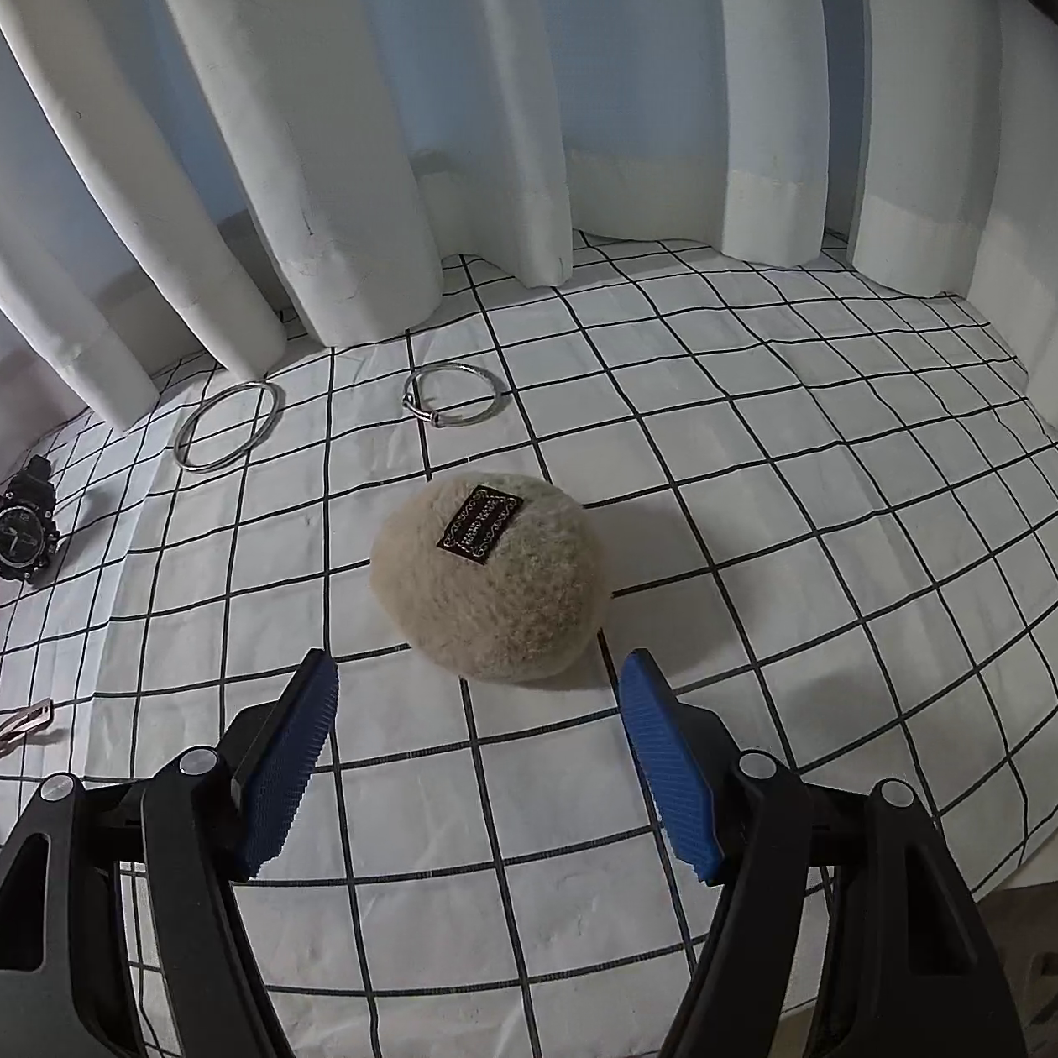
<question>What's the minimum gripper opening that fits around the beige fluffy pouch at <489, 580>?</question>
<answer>7.2 cm</answer>
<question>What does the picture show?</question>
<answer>A gripper with blue pads is open in front of a fluffy beige item with a dark label on a white cloth with a black grid, with two metal rings, a black watch and white curtains around it.</answer>
